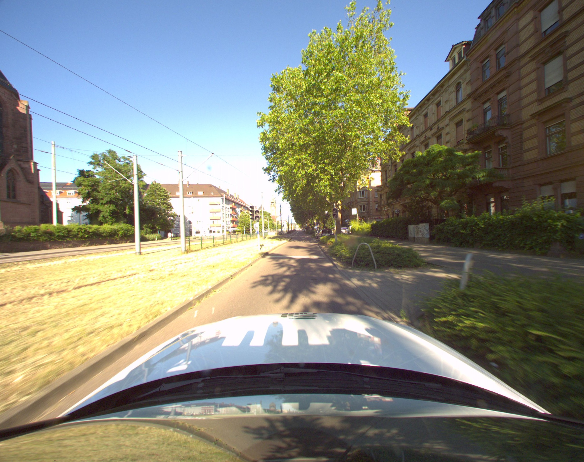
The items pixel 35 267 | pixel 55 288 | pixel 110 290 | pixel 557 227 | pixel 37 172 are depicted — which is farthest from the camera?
pixel 37 172

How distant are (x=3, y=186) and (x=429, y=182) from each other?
4582 cm

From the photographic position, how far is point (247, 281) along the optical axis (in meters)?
6.46

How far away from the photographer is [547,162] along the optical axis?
13778mm

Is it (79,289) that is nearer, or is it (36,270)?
(79,289)

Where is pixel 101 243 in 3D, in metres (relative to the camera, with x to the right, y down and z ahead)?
(-29.17, 2.09, 32.76)

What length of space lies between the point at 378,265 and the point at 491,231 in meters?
7.25

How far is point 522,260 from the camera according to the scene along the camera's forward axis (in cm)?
797

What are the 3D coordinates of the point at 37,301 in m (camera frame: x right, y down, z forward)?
(-5.88, 1.61, 4.96)

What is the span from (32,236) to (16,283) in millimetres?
26633

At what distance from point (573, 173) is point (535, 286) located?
55.3 ft

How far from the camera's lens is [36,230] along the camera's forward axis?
24.8 m

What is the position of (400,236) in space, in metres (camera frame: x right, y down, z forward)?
(9.77, 0.65, 20.40)

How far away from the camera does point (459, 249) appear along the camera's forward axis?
11.5 metres

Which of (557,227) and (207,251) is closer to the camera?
(557,227)

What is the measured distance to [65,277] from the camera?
314 inches

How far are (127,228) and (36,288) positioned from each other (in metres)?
38.7

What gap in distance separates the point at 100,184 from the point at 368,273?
159 feet

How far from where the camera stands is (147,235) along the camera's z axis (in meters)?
45.5

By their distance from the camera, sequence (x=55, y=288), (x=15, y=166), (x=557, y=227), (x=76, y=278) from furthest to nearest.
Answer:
(x=15, y=166)
(x=557, y=227)
(x=76, y=278)
(x=55, y=288)

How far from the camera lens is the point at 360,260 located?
8901mm

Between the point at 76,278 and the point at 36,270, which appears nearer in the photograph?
the point at 76,278

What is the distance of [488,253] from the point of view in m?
9.88
